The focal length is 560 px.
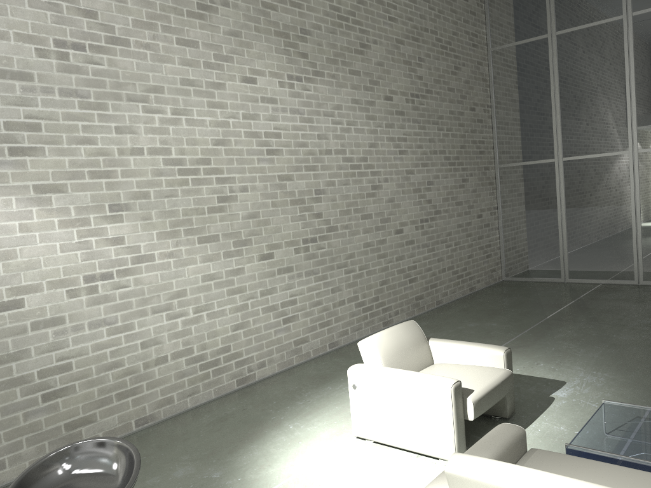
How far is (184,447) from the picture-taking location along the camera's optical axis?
13.7ft

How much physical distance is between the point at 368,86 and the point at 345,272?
7.72 feet

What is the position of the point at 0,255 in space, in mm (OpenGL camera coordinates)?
(-2200, -75, -3821)

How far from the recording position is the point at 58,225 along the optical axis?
4.11 m

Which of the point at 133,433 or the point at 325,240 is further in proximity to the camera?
the point at 325,240

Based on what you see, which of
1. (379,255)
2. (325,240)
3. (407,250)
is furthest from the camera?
(407,250)

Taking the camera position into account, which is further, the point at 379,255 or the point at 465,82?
the point at 465,82

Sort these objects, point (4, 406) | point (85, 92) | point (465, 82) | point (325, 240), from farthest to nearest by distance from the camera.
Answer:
point (465, 82)
point (325, 240)
point (85, 92)
point (4, 406)

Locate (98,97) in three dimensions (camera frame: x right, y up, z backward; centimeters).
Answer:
(-176, 113, -436)

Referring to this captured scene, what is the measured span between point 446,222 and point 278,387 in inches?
167

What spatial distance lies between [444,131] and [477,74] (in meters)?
1.59

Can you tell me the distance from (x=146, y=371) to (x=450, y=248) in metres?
5.27

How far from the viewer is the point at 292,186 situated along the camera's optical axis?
19.6 feet

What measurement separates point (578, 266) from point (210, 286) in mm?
6481

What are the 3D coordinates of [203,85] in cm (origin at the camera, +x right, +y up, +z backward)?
(-111, 144, -512)

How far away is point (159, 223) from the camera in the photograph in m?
4.75

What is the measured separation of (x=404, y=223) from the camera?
299 inches

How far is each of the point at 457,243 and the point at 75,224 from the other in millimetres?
5988

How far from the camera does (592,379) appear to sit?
4.83 meters

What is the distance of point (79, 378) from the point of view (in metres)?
4.22

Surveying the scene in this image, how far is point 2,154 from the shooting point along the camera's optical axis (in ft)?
12.6

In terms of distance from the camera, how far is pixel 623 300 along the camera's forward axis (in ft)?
25.0
